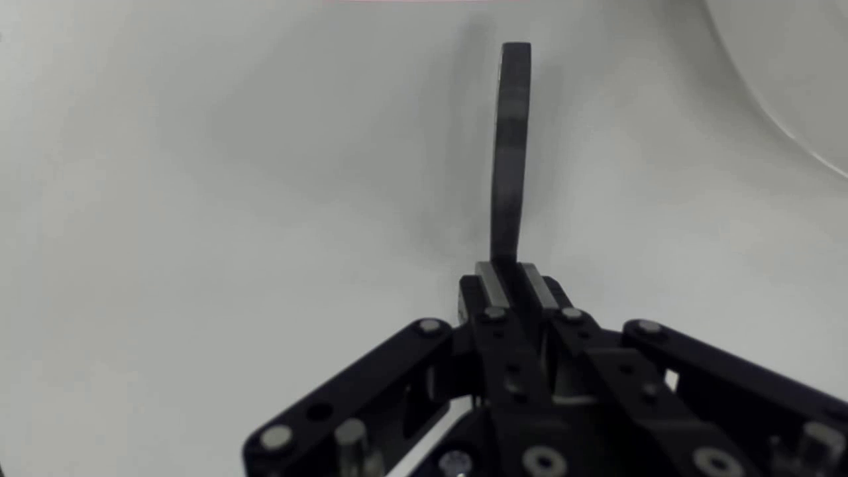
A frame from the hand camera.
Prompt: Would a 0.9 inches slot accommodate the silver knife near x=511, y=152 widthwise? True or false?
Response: True

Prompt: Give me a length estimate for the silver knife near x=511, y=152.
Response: 3.0 inches

